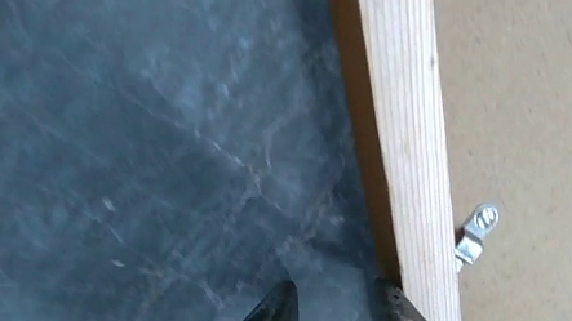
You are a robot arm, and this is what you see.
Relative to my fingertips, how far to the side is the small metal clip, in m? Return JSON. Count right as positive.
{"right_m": 0.042}
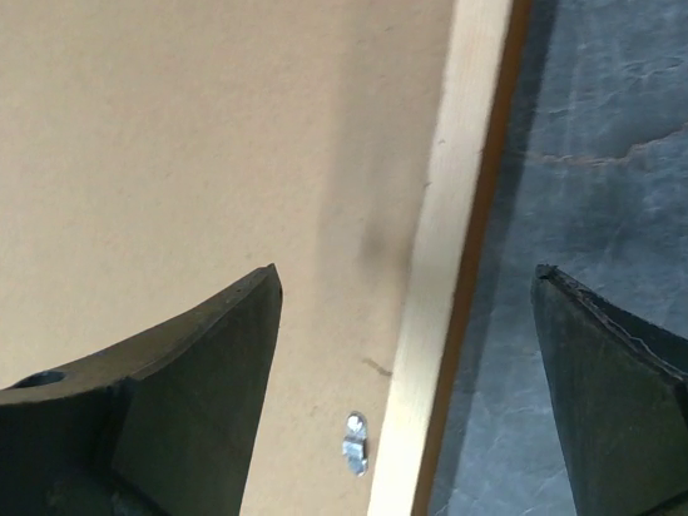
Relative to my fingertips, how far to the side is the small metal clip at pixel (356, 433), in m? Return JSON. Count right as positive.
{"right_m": -0.018}
